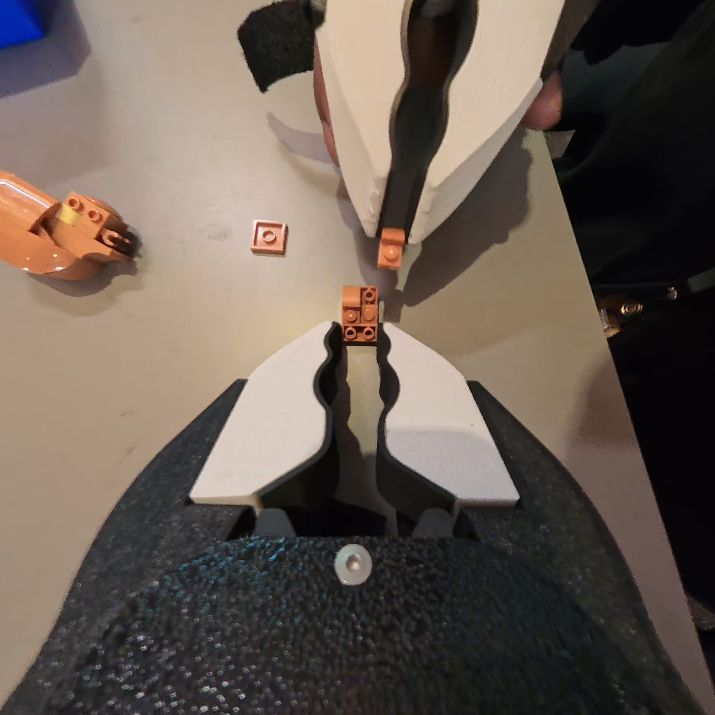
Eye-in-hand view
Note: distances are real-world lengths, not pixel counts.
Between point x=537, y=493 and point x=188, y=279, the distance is 16cm.
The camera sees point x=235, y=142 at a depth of 16cm.
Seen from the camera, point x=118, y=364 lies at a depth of 14cm.
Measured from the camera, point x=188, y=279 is 15cm away.
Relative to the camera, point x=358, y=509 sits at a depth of 13cm.
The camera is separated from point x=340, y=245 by 15cm.
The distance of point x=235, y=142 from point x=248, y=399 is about 15cm.
